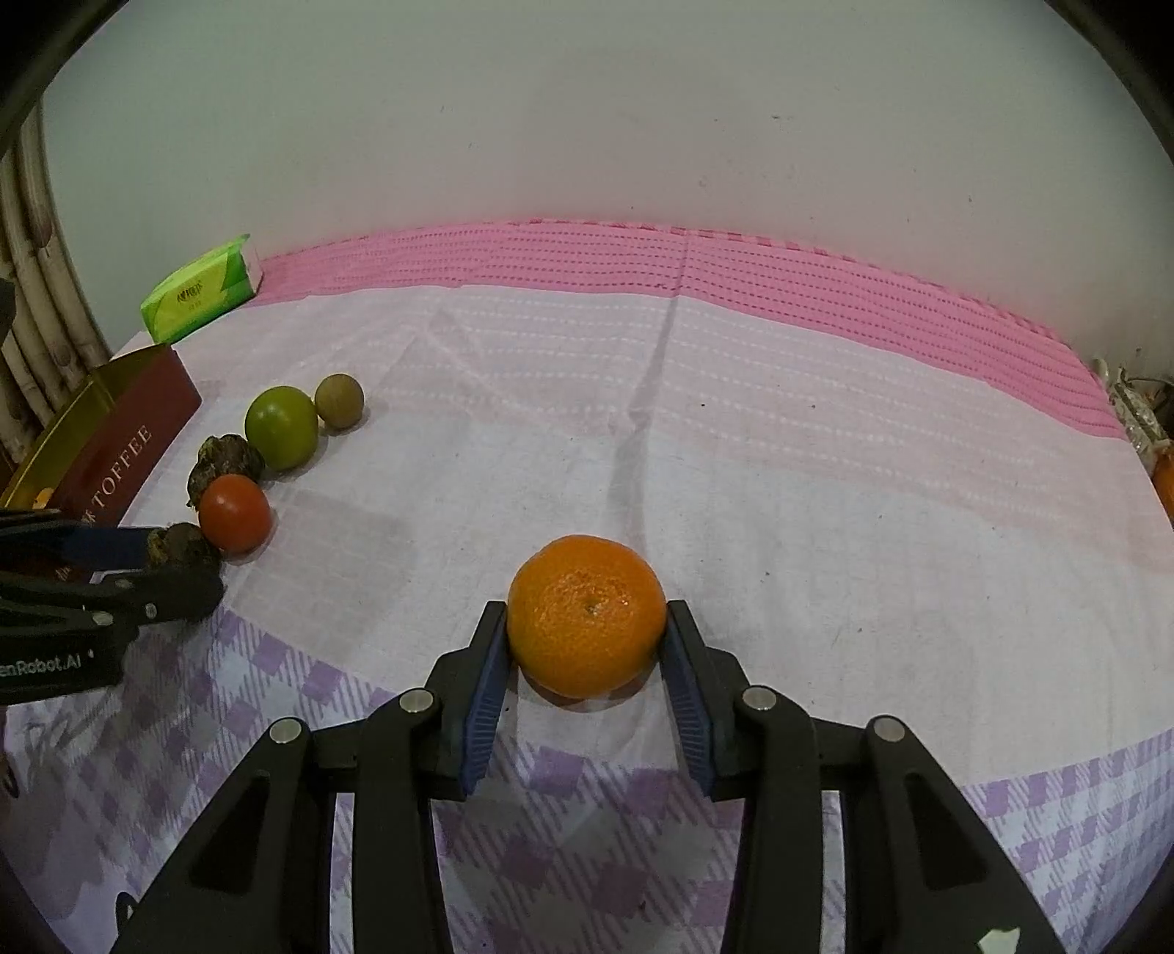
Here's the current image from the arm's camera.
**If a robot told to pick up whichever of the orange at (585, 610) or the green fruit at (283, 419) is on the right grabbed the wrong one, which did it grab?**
the green fruit

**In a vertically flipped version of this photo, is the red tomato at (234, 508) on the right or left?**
left

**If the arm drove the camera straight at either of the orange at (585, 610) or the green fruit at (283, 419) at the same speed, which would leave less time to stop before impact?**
the orange

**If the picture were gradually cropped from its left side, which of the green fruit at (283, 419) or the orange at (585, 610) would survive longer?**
the orange

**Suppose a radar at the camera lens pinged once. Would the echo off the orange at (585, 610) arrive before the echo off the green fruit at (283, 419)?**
yes

